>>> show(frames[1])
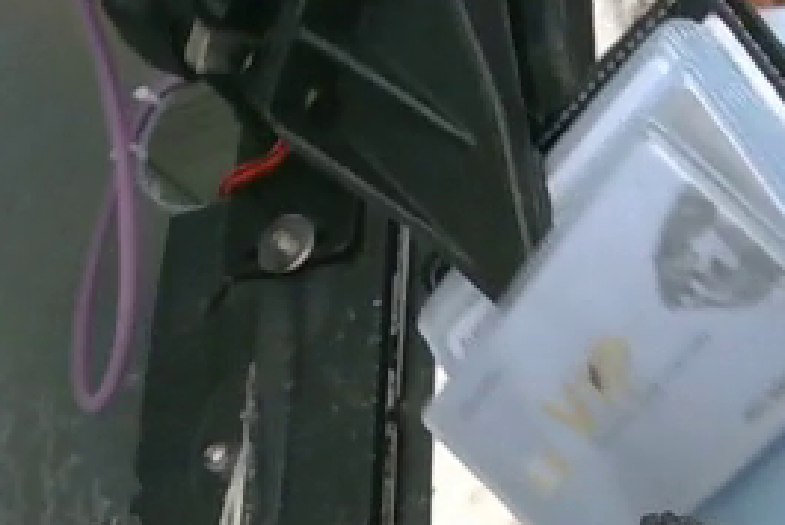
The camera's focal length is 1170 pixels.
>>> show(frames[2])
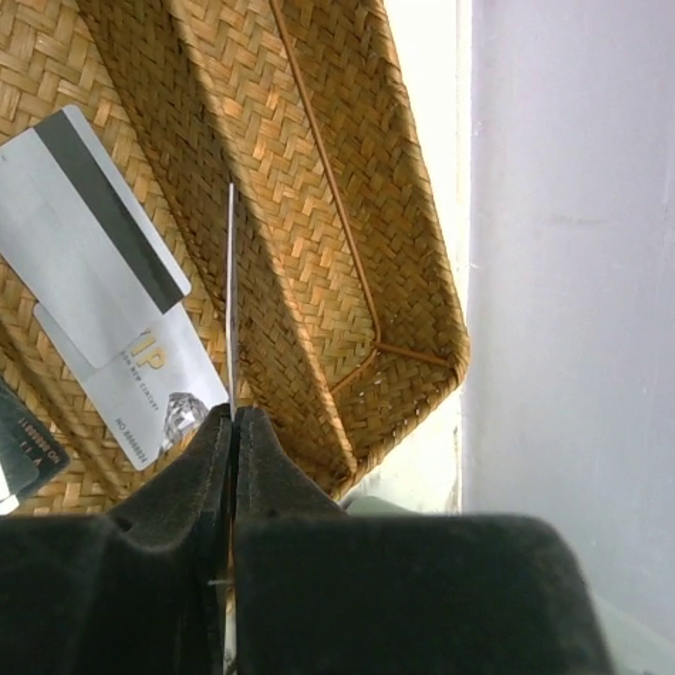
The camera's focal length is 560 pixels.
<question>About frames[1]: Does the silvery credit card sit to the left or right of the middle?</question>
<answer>right</answer>
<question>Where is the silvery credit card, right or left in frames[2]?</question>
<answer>left</answer>
